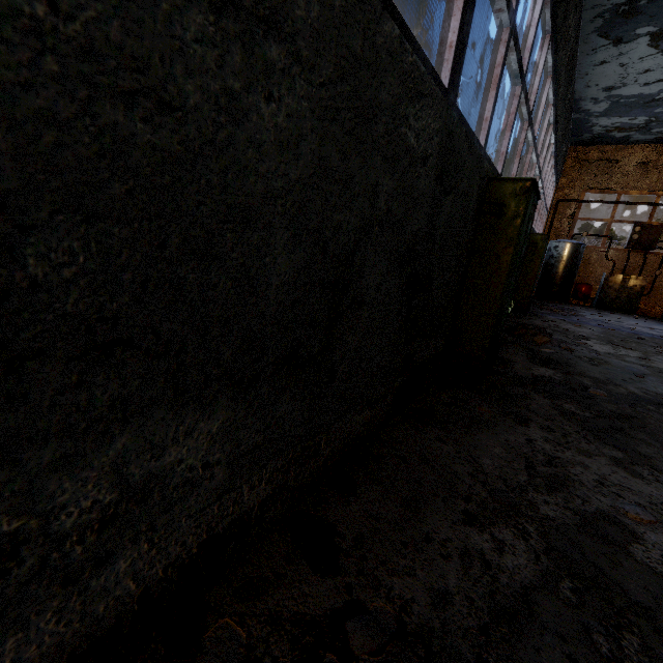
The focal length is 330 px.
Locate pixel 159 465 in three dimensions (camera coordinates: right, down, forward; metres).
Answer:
(-0.58, 0.45, 1.11)

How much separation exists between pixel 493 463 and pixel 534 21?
5271 mm

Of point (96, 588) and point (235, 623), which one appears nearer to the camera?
point (96, 588)

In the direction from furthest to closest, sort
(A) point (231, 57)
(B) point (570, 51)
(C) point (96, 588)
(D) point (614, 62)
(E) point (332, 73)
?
(D) point (614, 62) → (B) point (570, 51) → (E) point (332, 73) → (C) point (96, 588) → (A) point (231, 57)

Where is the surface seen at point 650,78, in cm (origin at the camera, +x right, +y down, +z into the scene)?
(886, -704, 922)

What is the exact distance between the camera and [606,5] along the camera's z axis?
6910 millimetres

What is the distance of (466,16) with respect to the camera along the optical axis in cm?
233

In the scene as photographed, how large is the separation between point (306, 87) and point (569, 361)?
21.6ft

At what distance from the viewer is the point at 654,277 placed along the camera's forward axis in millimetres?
14305

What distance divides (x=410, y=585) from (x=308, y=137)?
6.89 ft

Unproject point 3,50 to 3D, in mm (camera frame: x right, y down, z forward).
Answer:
(-595, -511, 602)

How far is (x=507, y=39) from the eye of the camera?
3.27 m

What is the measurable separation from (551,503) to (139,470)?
2621 millimetres

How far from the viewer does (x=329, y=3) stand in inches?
47.8

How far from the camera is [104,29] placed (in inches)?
28.0

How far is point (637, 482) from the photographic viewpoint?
8.86ft

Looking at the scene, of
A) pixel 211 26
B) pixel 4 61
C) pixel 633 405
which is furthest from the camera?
pixel 633 405

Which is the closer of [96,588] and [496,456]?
[96,588]

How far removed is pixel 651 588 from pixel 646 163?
18683 millimetres

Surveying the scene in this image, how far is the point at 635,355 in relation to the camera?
22.9 ft

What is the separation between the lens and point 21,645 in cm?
89

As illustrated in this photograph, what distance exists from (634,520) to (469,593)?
153 cm

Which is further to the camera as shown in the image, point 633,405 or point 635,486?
point 633,405
